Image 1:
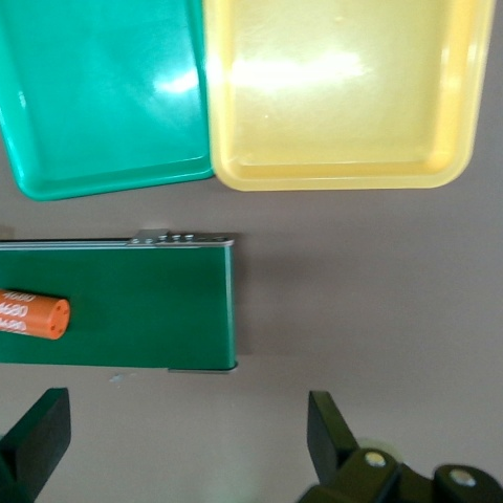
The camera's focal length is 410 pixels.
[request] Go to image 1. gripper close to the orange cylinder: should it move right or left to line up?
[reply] Left.
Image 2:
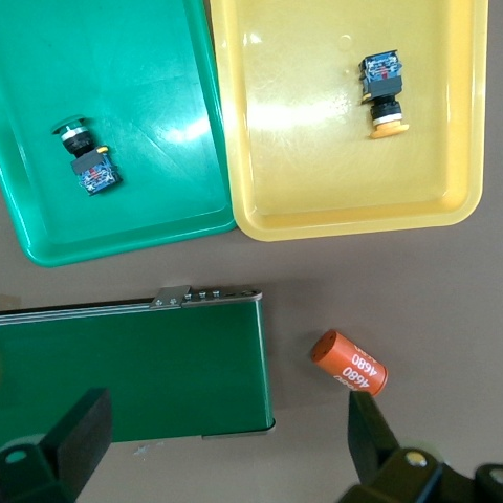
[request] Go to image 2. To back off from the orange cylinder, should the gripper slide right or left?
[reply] Left.
